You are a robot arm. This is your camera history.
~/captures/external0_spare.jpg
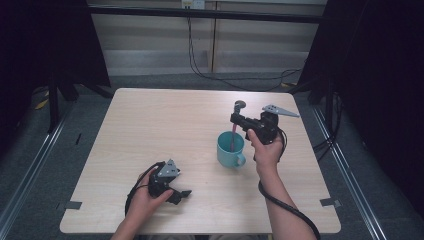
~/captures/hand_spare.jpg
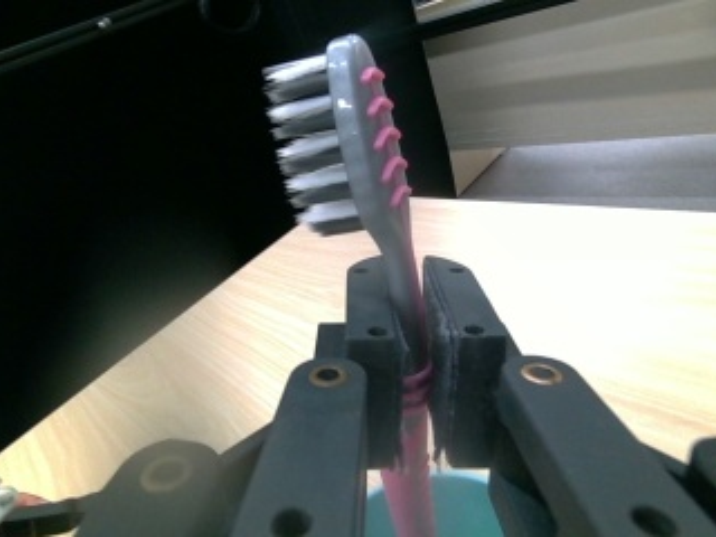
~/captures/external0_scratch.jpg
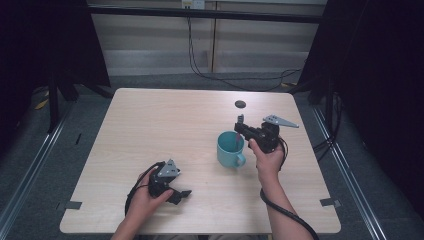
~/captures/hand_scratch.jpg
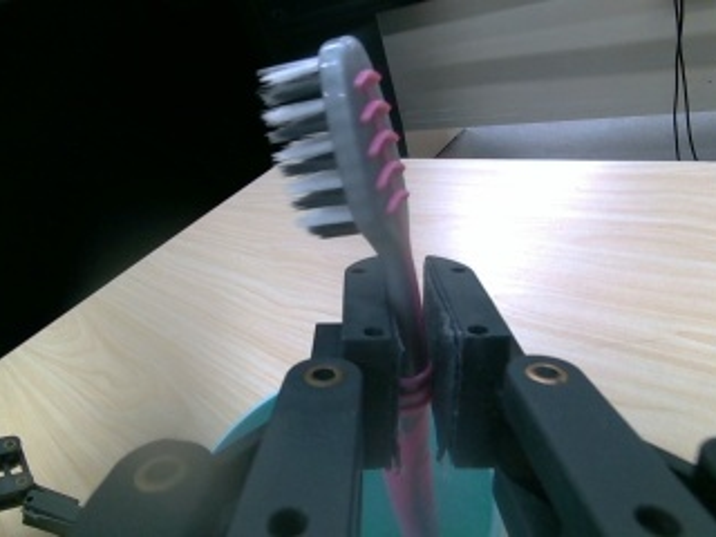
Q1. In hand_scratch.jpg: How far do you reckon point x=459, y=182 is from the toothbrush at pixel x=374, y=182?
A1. 15.5 in

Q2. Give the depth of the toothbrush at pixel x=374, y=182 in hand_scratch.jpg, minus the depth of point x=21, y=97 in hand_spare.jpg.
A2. -37.2 in

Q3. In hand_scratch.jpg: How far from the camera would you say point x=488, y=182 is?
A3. 17.1 in

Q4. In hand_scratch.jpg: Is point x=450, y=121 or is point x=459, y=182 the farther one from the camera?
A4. Point x=450, y=121

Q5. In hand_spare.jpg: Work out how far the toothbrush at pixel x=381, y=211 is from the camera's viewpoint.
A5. 3.0 in

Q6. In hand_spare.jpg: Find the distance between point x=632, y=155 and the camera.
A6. 67.2 in

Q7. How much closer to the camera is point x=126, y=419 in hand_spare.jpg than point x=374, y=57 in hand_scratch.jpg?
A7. 30.9 in

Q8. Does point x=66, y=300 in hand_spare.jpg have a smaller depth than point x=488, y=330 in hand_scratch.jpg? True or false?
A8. False

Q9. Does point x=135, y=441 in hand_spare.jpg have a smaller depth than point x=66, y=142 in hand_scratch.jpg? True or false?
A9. True

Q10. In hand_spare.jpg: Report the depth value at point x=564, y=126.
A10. 57.3 in

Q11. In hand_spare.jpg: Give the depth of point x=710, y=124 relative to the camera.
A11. 48.0 in

